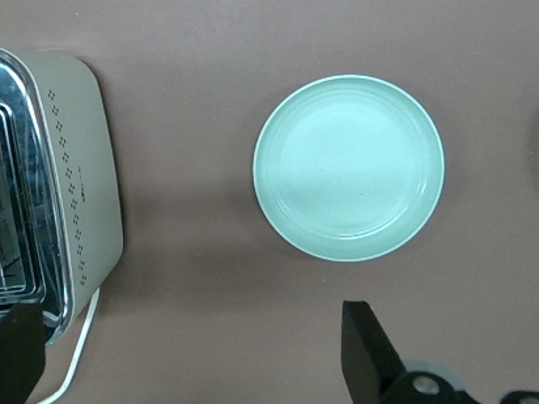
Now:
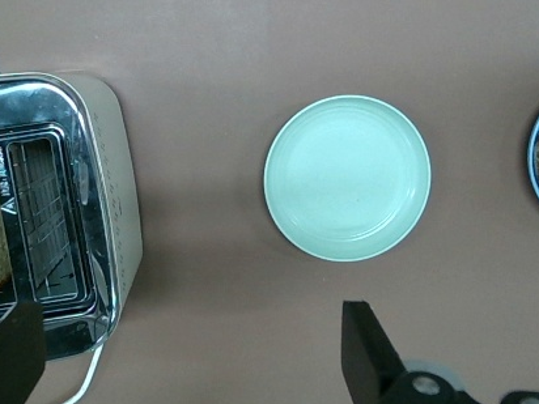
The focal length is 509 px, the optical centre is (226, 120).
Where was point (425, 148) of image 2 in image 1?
[439, 137]
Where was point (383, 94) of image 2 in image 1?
[391, 75]
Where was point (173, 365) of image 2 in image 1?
[158, 366]
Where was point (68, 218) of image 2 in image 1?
[15, 204]
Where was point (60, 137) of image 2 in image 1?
[6, 115]
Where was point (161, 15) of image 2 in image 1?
out of view
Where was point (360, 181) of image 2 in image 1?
[363, 172]
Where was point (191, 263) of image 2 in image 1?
[177, 257]
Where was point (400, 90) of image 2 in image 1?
[411, 71]
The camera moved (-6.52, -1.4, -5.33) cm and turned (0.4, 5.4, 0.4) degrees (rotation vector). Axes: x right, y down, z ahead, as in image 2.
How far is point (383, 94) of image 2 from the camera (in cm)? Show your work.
In image 1: (391, 75)
Lens distortion: small
Without the rotation = (391, 75) rotated by (-0.4, -5.4, -0.4) degrees = (339, 79)
Shift in x = 339 − 383 = -44 px
Pixels from centre = 339 − 226 = 113 px
Depth = (focal length × move right − pixels from centre × move ahead) / shift = (509 × (-6.52) − 113 × (-5.33)) / (-44) = (-3318.68 − (-602.29)) / (-44) = -2716.39 / (-44) = 61.7 cm
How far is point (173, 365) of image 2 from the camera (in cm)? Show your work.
In image 1: (158, 366)
Lens distortion: small
Without the rotation = (158, 366) rotated by (-0.4, -5.4, -0.4) degrees = (110, 375)
Shift in x = 110 − 173 = -63 px
Pixels from centre = 110 − 226 = -116 px
Depth = (focal length × move right − pixels from centre × move ahead) / shift = (509 × (-6.52) − (-116) × (-5.33)) / (-63) = (-3318.68 − 618.28) / (-63) = -3936.96 / (-63) = 62.5 cm
